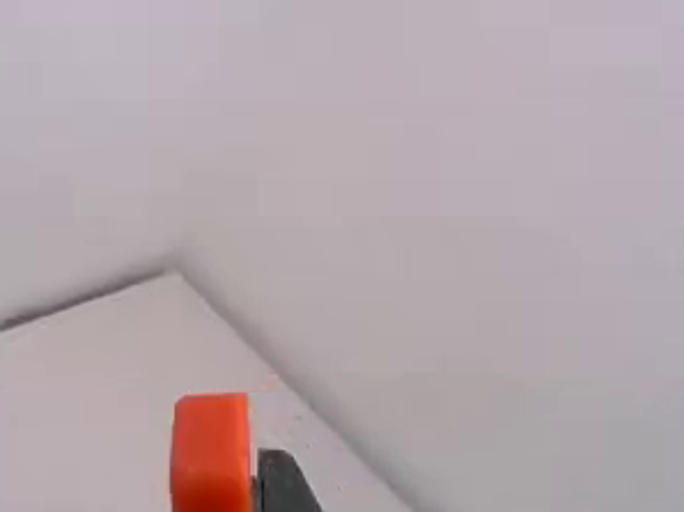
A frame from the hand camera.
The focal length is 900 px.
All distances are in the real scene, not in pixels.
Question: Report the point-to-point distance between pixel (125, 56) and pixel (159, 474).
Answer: Around 36.4 cm.

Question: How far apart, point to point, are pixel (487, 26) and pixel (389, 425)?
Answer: It comes to 42.5 cm.

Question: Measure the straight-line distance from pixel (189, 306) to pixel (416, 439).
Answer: ~28.5 cm

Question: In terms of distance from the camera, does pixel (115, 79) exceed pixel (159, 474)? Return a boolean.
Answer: False

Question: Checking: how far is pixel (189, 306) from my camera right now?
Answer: 100.9 cm.

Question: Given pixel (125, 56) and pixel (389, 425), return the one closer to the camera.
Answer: It looks like pixel (125, 56) is nearer.

